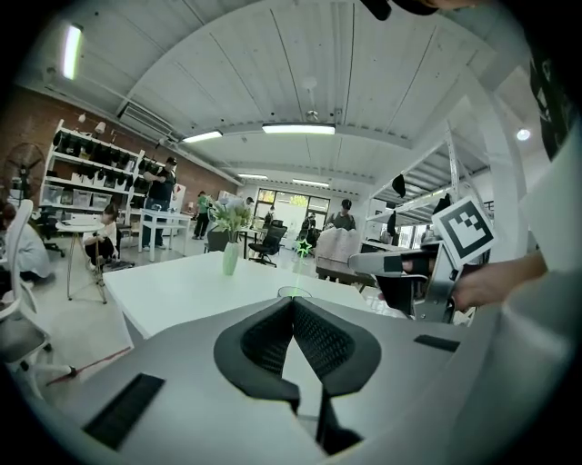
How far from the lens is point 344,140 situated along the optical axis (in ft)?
9.069

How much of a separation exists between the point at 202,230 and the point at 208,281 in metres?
4.985

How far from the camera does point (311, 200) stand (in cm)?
509.0

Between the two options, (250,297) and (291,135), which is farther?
(291,135)

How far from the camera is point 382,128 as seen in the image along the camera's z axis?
6.618 feet

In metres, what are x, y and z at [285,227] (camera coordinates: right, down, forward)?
(-0.173, -0.118, 3.516)

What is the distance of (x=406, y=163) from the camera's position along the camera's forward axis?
2.697m

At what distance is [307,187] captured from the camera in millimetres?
5134

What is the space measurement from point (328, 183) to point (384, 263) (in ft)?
17.103

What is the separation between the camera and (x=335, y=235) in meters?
2.467

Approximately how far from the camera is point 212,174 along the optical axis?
16.977 feet

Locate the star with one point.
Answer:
[305,248]

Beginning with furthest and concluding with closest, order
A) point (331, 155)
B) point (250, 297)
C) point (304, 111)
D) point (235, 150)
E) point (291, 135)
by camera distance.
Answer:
point (235, 150) → point (331, 155) → point (291, 135) → point (304, 111) → point (250, 297)

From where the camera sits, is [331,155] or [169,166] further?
[331,155]

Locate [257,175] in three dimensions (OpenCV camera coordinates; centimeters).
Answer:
(-136.2, -226.7, 520.1)

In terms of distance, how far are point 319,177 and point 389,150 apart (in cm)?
266.0

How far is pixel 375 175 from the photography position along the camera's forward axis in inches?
158.61

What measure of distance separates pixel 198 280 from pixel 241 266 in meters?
0.273
